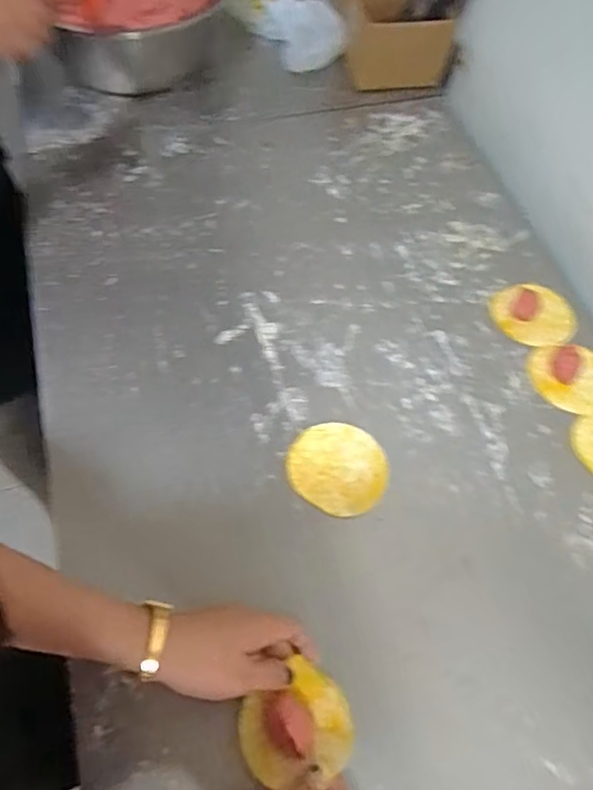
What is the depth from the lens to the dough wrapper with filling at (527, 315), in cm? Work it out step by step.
Edge pixels: (489, 315), (575, 315)
True size across the line of sight ≈ 9.8 cm
Apparent size = 575 - 489 = 86 px
Focal length ≈ 580 px
Depth = focal length * true size / apparent size = 580 * 9.8 / 86 = 66.1 cm
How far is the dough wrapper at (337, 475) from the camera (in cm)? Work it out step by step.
Edge pixels: (285, 469), (389, 469)
True size across the line of sight ≈ 9.9 cm
Apparent size = 389 - 285 = 104 px
Depth = focal length * true size / apparent size = 580 * 9.9 / 104 = 55.2 cm
